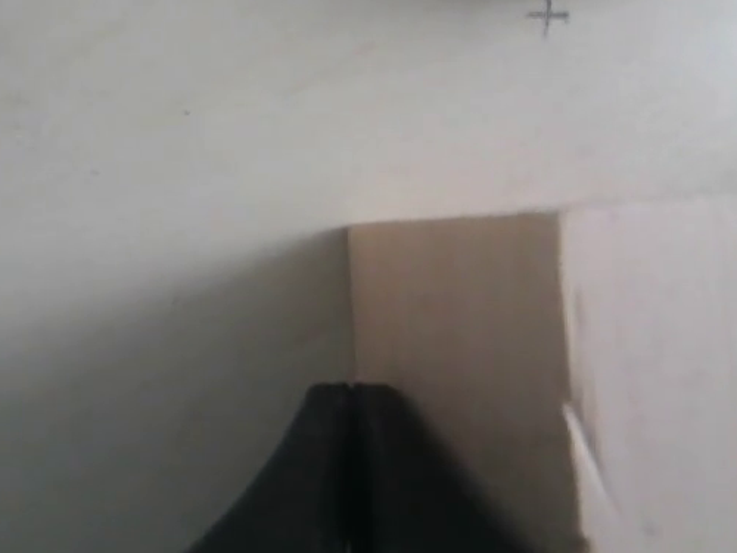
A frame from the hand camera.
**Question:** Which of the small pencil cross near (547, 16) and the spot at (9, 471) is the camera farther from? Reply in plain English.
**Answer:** The small pencil cross near (547, 16) is the farther one.

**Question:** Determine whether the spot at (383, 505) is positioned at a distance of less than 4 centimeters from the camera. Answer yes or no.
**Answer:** No.

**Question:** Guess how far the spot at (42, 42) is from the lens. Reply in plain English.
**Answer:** About 12.5 centimeters from the camera.

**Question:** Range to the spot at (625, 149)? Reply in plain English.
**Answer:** 16.0 centimeters from the camera.

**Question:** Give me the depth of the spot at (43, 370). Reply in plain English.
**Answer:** Somewhere near 12.9 centimeters.

